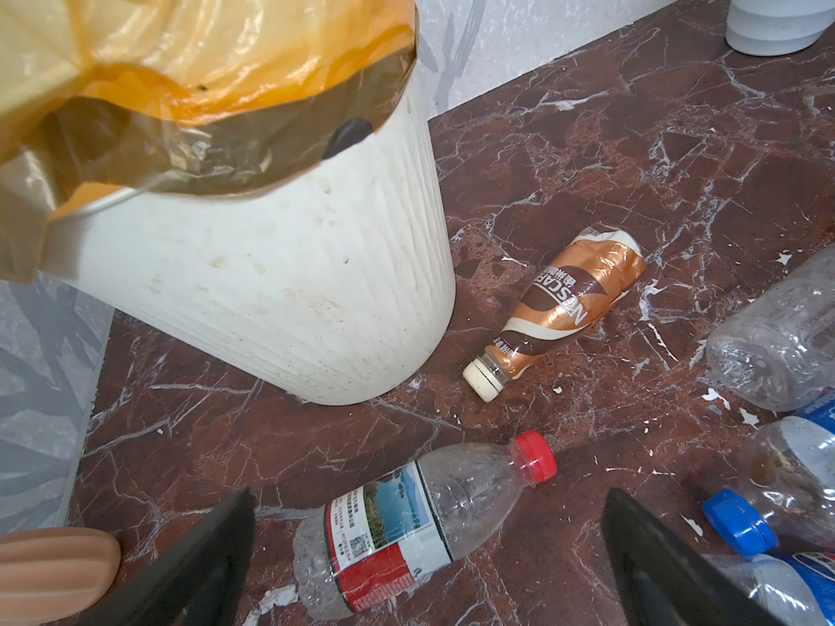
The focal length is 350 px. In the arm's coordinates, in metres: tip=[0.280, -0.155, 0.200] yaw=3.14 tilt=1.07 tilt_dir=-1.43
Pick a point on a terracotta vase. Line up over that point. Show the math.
Terracotta vase: pixel (20, 579)
Spot straight below the gripper: (485, 542)
Error right in the picture: about -0.325 m
Error up in the picture: about -0.016 m
Picture right, in the arm's axes = (cos(yaw), sin(yaw)) = (cos(3.14), sin(3.14)) = (-1.000, 0.002)
Picture up, in the arm's axes = (-sin(yaw), cos(yaw)) = (-0.002, -1.000)
Move = error right * picture right + error up * picture up = -0.325 * (-1.000, 0.002) + (-0.016) * (-0.002, -1.000) = (0.325, 0.015) m
Target = tip + move = (0.280, -0.155) + (0.325, 0.015) = (0.605, -0.140) m
Distance to move = sqrt(0.325^2 + 0.015^2) = 0.325 m
Already lined up (within 0.02 m)? 0.325 >= 0.02, so no
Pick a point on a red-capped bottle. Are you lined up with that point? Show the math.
Red-capped bottle: pixel (416, 518)
Spot straight below the gripper: (485, 542)
Error right in the picture: about -0.037 m
Error up in the picture: about 0.011 m
Picture right, in the arm's axes = (cos(yaw), sin(yaw)) = (cos(3.14), sin(3.14)) = (-1.000, 0.002)
Picture up, in the arm's axes = (-sin(yaw), cos(yaw)) = (-0.002, -1.000)
Move = error right * picture right + error up * picture up = -0.037 * (-1.000, 0.002) + 0.011 * (-0.002, -1.000) = (0.037, -0.011) m
Target = tip + move = (0.280, -0.155) + (0.037, -0.011) = (0.317, -0.166) m
Distance to move = sqrt(0.037^2 + (-0.011)^2) = 0.039 m
Lined up (within 0.02 m)? 0.039 >= 0.02, so no
